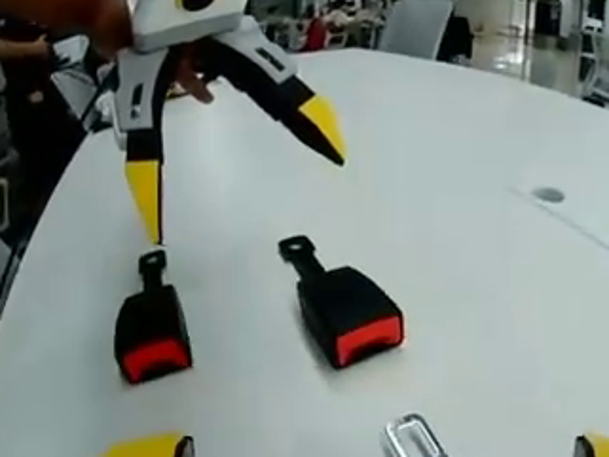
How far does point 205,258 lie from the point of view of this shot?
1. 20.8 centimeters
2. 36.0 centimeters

2

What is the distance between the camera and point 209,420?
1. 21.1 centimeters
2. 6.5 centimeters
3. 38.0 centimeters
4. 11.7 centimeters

1

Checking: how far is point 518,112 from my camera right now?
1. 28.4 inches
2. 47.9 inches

1

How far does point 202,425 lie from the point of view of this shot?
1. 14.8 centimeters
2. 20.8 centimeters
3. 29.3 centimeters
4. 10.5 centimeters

2

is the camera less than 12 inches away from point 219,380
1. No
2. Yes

2

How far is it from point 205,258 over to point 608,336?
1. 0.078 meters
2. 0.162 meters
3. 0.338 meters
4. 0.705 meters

3

